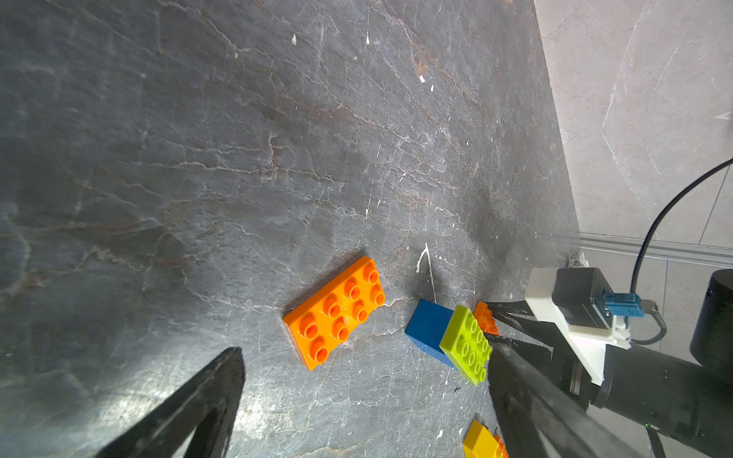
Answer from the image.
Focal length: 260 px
From the camera's spot, on which side of the orange oblong brick seen at (322, 323) should I tell someone to look for the lime brick seen at (464, 344), right or left? Answer: right
In a left-to-right scan of the image, is the small orange brick seen at (487, 313) met after or before the midpoint? Answer: after
Should someone who says the lime brick seen at (464, 344) appears right of the gripper in the wrist camera view be corrected? Answer: no
